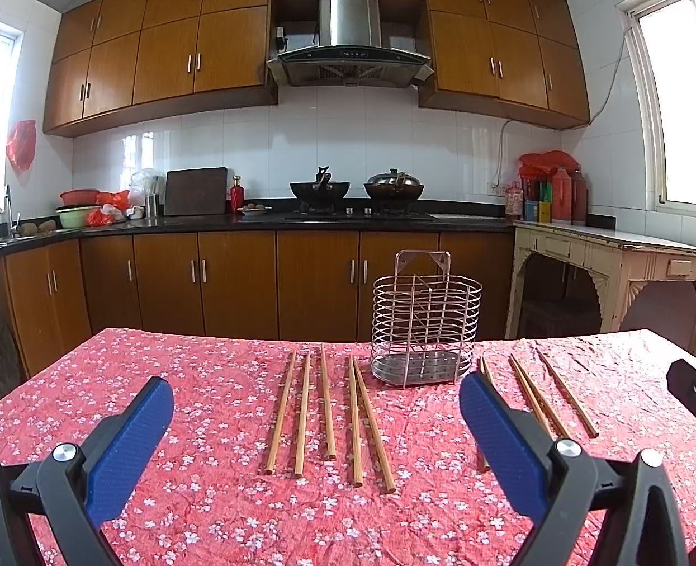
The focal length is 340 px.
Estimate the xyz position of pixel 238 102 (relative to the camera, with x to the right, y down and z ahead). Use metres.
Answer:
(-0.626, -1.069, 1.759)

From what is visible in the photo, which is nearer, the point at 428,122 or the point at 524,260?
the point at 524,260

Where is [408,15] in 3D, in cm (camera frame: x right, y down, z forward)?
(43.1, -168.0, 167.6)

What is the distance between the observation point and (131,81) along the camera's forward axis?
4.783 feet

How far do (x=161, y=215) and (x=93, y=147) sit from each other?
0.857 metres

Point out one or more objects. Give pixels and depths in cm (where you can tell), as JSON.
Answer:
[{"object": "worktop", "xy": [206, 530], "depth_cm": 19.8}, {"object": "wire holder", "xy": [425, 327]}]

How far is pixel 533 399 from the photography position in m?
0.382

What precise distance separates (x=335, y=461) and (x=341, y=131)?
1.993 m

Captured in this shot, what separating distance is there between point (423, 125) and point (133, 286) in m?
1.933

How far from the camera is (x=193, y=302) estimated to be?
1578 millimetres

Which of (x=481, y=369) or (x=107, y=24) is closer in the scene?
(x=481, y=369)

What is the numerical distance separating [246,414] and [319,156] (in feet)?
6.131

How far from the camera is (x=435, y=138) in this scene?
2.001 metres

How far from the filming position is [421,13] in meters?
1.595

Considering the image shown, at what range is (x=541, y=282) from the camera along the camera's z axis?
1.617 metres

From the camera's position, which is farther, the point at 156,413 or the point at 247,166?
the point at 247,166

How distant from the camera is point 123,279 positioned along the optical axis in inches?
60.25

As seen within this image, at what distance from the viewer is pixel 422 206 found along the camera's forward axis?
6.843 ft
